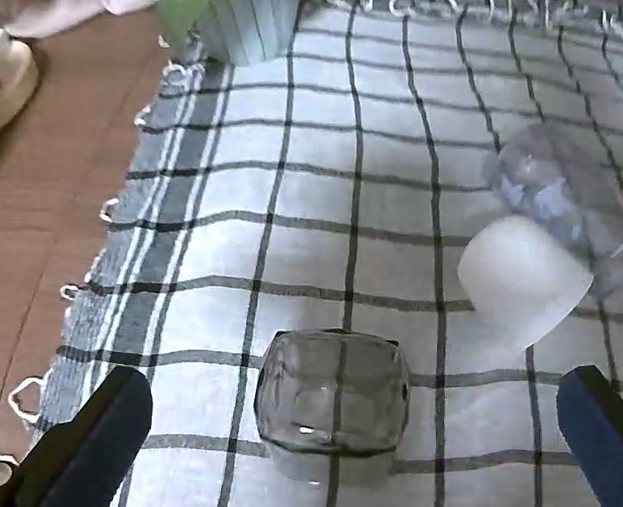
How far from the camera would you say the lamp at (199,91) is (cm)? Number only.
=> not in this picture
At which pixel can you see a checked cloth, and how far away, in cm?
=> (279,198), 36.8 centimeters
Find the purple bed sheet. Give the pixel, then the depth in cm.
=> not in the image
